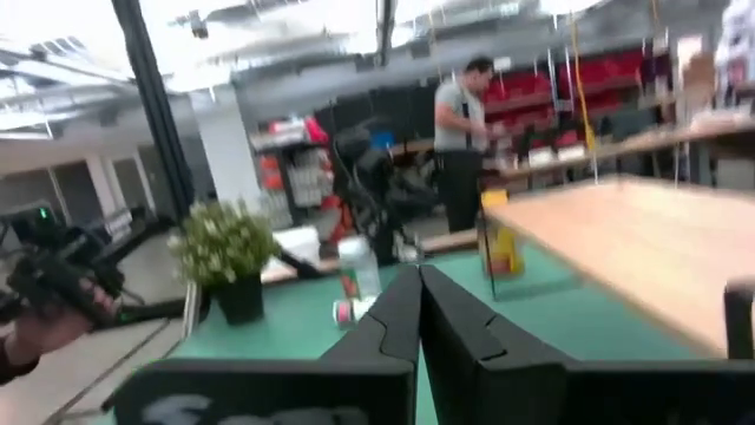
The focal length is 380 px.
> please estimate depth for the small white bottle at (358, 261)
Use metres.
0.587m.
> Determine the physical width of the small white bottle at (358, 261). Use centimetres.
5.5cm.
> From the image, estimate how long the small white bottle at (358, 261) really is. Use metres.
0.097m.
